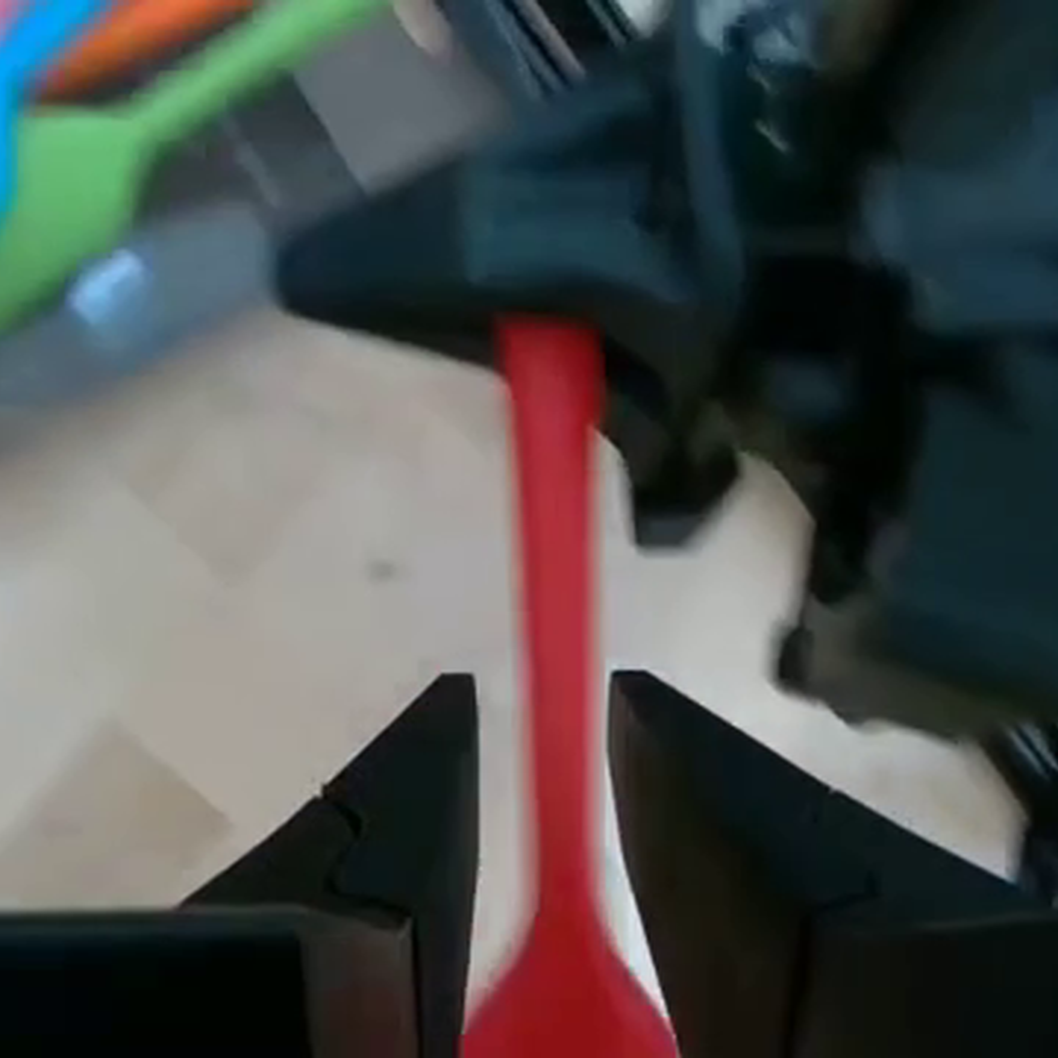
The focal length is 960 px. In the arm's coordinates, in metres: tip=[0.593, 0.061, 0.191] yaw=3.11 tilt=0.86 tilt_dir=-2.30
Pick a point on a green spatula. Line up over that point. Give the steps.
Green spatula: at (92, 151)
Going straight down, the gripper lands at: (74, 762)
Gap right in the image: about -0.024 m
Gap up in the image: about 0.150 m
Image right, in the arm's axes = (cos(yaw), sin(yaw)) = (cos(3.11), sin(3.11)) = (-1.000, 0.032)
Image up, in the arm's axes = (-sin(yaw), cos(yaw)) = (-0.032, -1.000)
Move = gap right * image right + gap up * image up = -0.024 * (-1.000, 0.032) + 0.150 * (-0.032, -1.000) = (0.019, -0.151) m
New position = tip + move = (0.593, 0.061) + (0.019, -0.151) = (0.612, -0.090) m
Distance to move = sqrt(0.019^2 + (-0.151)^2) = 0.152 m
Lined up before the move (within 0.02 m)? 0.152 >= 0.02, so no
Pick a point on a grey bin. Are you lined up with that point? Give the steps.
Grey bin: at (371, 113)
Going straight down, the gripper lands at: (74, 762)
Gap right in the image: about 0.063 m
Gap up in the image: about 0.208 m
Image right, in the arm's axes = (cos(yaw), sin(yaw)) = (cos(3.11), sin(3.11)) = (-1.000, 0.032)
Image up, in the arm's axes = (-sin(yaw), cos(yaw)) = (-0.032, -1.000)
Move = gap right * image right + gap up * image up = 0.063 * (-1.000, 0.032) + 0.208 * (-0.032, -1.000) = (-0.070, -0.206) m
New position = tip + move = (0.593, 0.061) + (-0.070, -0.206) = (0.523, -0.145) m
Distance to move = sqrt((-0.070)^2 + (-0.206)^2) = 0.218 m
Lined up (within 0.02 m)? 0.218 >= 0.02, so no
